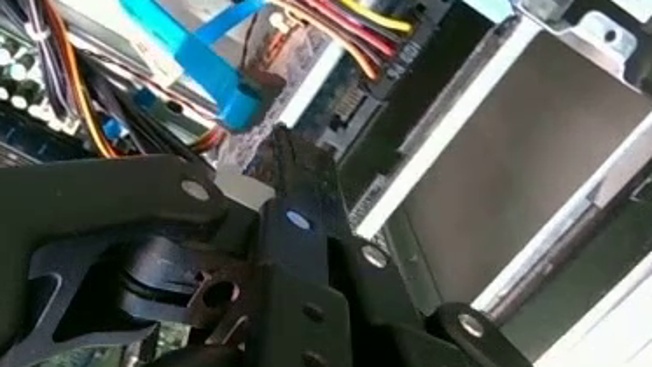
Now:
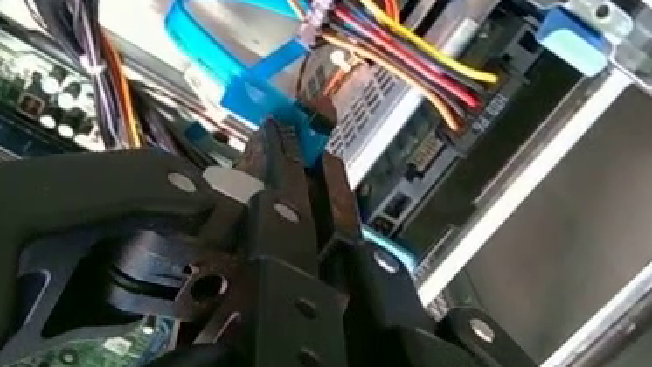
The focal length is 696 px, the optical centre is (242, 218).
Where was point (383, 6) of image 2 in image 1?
out of view
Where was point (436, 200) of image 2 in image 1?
[361, 149]
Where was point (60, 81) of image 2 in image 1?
[12, 53]
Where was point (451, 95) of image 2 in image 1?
[369, 45]
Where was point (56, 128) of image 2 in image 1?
[10, 100]
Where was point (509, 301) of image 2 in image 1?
[450, 256]
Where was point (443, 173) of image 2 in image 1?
[366, 123]
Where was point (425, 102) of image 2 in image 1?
[346, 53]
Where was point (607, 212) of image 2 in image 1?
[538, 165]
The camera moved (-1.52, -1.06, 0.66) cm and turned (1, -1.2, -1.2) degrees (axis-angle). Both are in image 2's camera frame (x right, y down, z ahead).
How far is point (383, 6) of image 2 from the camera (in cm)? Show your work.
In image 1: out of view, so can't triangulate
Estimated depth ≈ 22.1 cm
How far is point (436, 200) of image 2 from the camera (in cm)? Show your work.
In image 1: (361, 149)
Lens distortion: small
Without the rotation = (361, 149) rotated by (-1, 1.2, 1.2) degrees = (377, 164)
Parallax in x = 377 - 436 = -59 px
Pixels from centre = 377 - 242 = 135 px
Depth = (focal length · move right - pixels from centre · move ahead) / parallax = (696 · (-1.52) - 135 · 0.66) / (-59) = (-1057.92 - 89.1) / (-59) = -1147.02 / (-59) = 19.4 cm
